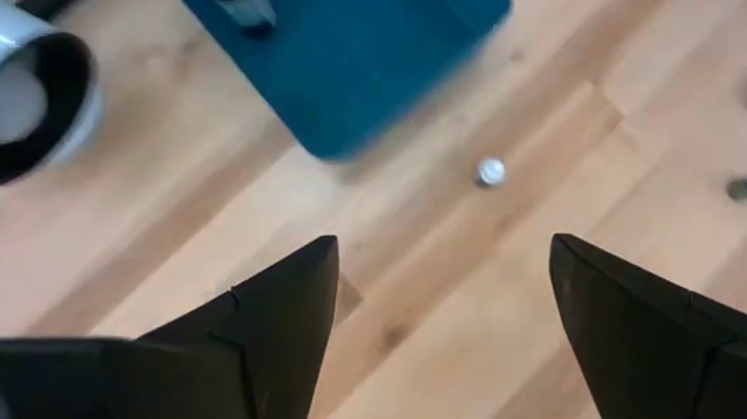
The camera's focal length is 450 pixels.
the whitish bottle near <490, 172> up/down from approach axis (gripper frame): down 5.4 cm
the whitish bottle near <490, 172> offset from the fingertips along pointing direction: 22.0 cm
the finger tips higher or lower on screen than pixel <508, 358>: higher
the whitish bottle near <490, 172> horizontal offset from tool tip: right 5.1 cm
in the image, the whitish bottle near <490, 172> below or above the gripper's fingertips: above
